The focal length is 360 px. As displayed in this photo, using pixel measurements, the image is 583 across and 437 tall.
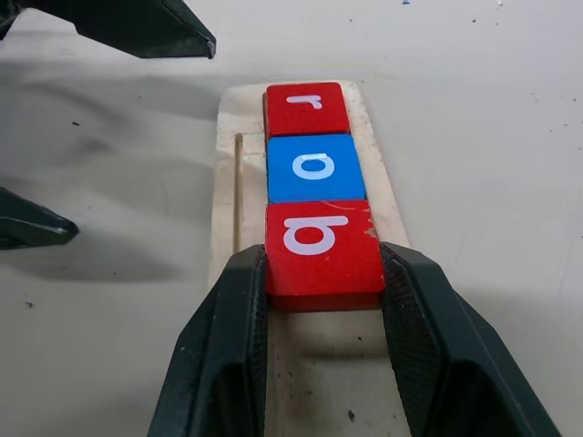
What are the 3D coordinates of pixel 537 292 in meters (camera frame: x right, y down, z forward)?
(0.072, 0.021, 0.103)

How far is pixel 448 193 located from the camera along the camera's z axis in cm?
12.5

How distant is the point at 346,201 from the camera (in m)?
0.106

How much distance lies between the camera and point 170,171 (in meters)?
0.136

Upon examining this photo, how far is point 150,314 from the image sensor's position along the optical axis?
102mm

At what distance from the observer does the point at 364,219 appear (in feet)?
0.331

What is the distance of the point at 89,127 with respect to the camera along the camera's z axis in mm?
152

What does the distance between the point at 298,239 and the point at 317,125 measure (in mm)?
55

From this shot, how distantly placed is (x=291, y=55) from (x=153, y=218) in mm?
112

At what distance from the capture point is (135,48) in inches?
4.68

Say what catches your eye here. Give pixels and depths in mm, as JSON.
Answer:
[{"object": "wooden tray", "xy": [227, 181], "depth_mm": 129}]

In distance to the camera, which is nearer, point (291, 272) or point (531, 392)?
point (531, 392)

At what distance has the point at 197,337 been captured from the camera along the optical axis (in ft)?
0.210

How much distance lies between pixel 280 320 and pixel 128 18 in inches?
4.10

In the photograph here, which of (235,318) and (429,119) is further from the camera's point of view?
(429,119)

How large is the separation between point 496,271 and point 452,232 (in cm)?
1.7

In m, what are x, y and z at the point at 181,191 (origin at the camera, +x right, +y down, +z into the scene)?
(-0.038, -0.010, 0.130)

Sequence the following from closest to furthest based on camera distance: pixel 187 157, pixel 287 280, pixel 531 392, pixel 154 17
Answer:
pixel 531 392, pixel 287 280, pixel 154 17, pixel 187 157
